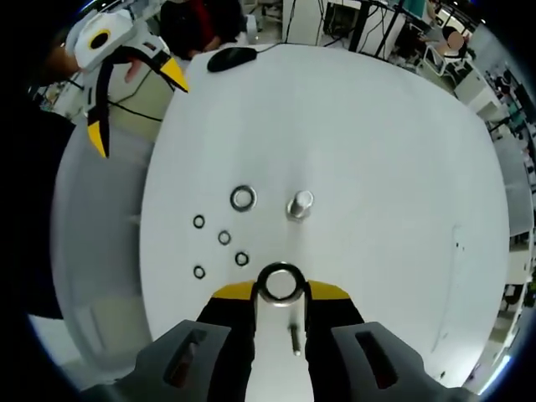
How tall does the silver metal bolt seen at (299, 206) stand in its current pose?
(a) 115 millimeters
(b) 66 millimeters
b

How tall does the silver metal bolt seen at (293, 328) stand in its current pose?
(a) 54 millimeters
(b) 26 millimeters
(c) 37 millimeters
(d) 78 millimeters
a

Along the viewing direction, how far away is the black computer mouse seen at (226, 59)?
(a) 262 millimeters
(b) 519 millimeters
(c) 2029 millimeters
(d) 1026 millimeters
a

